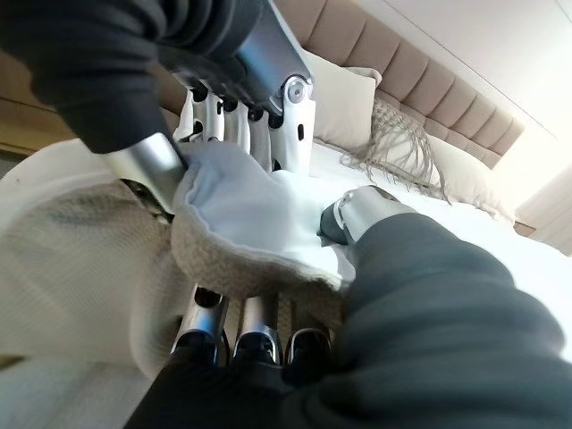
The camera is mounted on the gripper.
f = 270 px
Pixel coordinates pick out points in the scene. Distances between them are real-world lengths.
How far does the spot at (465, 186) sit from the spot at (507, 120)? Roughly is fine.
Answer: 25 inches.
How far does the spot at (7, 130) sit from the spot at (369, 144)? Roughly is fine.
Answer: 42 inches.
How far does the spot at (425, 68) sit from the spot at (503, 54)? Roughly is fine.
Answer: 21 inches.
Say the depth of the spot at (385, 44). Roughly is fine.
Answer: 42 inches.
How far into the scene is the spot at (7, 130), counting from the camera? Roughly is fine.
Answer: 28 inches.
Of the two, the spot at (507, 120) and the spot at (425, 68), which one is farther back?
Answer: The spot at (507, 120).
